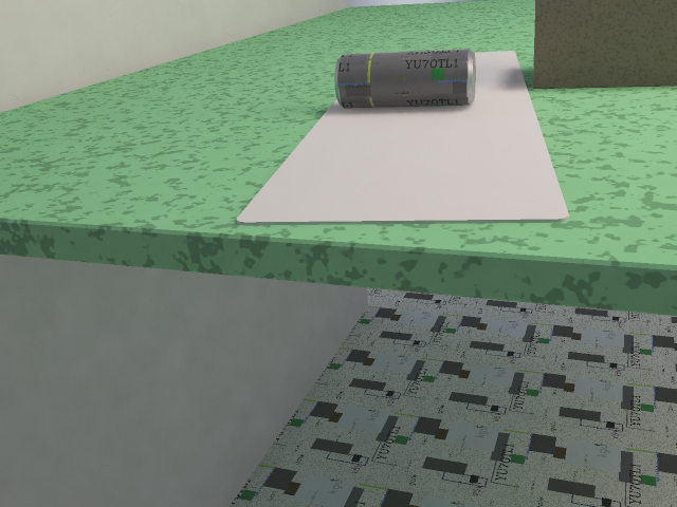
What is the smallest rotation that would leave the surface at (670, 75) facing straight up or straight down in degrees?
Approx. 90 deg.

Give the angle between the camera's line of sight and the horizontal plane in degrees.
Approx. 23 deg.

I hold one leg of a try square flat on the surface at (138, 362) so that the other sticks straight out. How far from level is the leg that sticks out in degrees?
Approx. 0 deg.

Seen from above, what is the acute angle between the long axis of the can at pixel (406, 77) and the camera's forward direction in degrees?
Approx. 75 deg.

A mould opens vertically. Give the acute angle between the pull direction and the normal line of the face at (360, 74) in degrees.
Approx. 66 deg.

